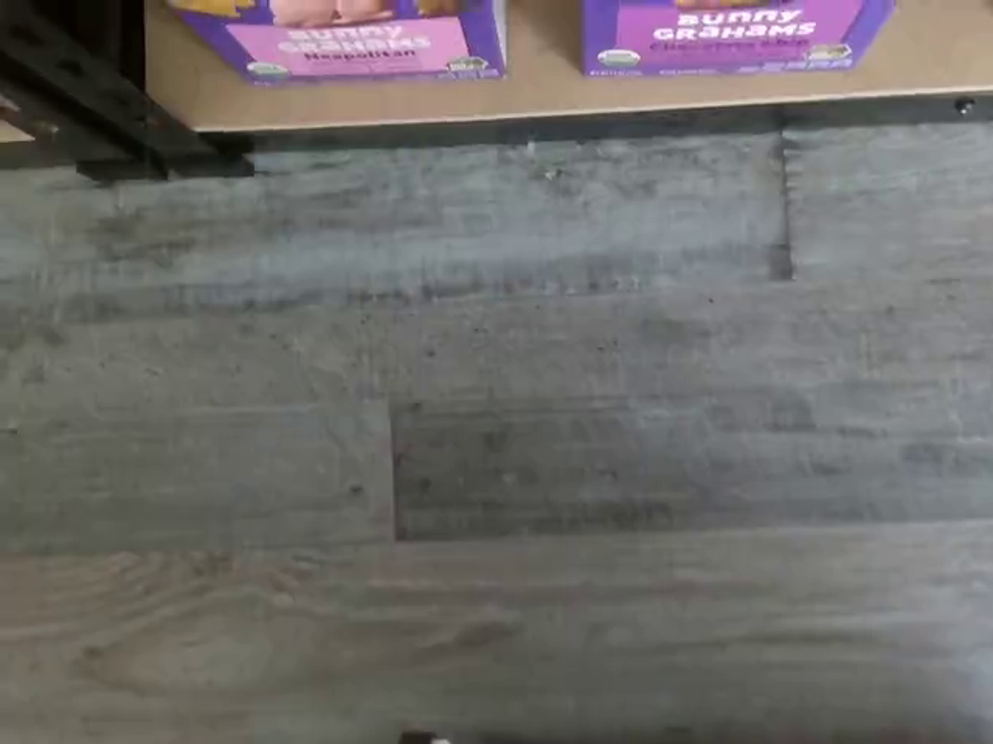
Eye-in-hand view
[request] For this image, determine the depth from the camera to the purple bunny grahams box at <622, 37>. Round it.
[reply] About 44 cm.
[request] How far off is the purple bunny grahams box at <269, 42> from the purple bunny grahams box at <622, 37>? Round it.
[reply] About 17 cm.
